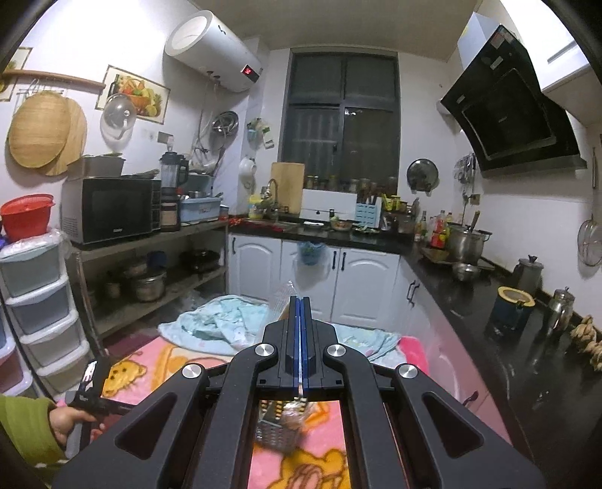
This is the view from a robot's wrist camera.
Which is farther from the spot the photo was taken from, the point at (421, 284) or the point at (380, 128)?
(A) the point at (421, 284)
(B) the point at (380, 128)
(B)
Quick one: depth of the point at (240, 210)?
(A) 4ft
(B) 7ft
(B)
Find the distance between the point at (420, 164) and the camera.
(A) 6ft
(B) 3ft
(A)
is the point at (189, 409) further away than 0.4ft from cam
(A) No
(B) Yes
(A)
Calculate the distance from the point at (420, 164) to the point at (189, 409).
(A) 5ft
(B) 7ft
(B)
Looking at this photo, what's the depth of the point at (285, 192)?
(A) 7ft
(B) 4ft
(A)
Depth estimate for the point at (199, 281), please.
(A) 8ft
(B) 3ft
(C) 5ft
(C)
